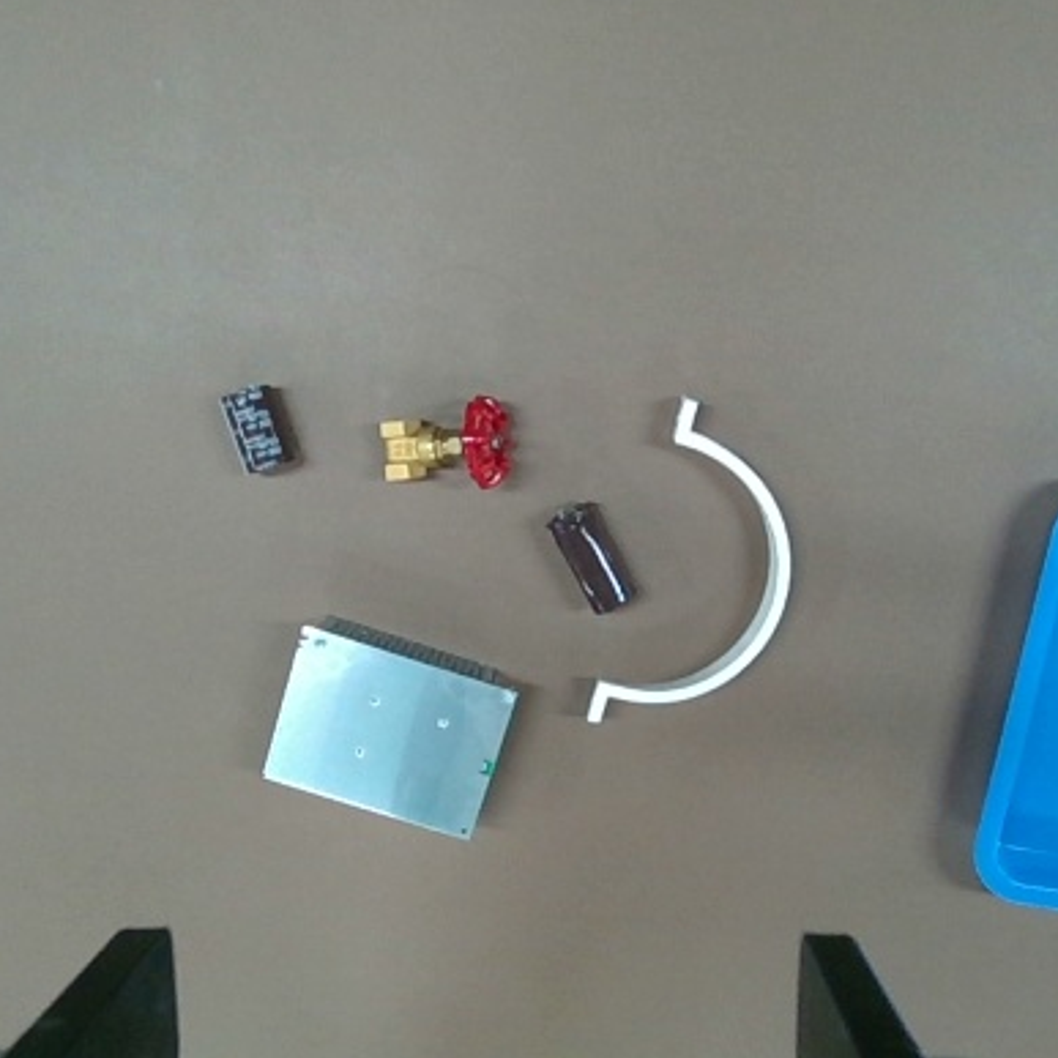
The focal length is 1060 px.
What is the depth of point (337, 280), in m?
0.611
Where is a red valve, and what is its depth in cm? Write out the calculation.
Location: (485, 416)
Edges: (485, 397), (485, 487)
Size in the image = 487 - 397 = 90 px
Actual size ≈ 5.0 cm
Depth = focal length × actual size / size in the image = 1060 × 5.0 / 90 = 58.9 cm
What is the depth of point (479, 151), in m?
0.596
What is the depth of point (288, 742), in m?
0.625
